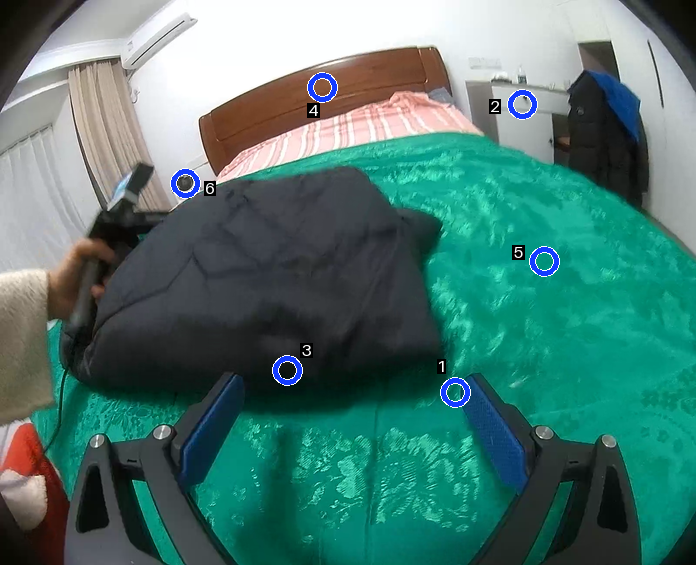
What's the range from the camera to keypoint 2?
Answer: ~0.973 metres
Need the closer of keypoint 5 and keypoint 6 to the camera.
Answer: keypoint 5
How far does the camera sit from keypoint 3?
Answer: ~0.131 metres
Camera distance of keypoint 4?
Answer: ~1.376 metres
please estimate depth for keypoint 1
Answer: ~0.119 metres
